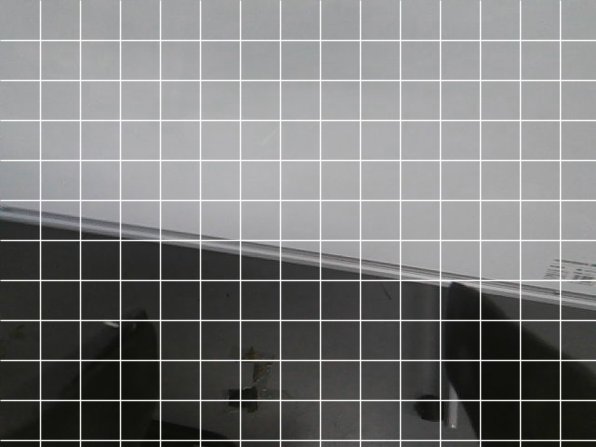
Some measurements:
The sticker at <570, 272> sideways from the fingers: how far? 236 millimetres right.
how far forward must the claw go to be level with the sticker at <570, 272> 266 millimetres.
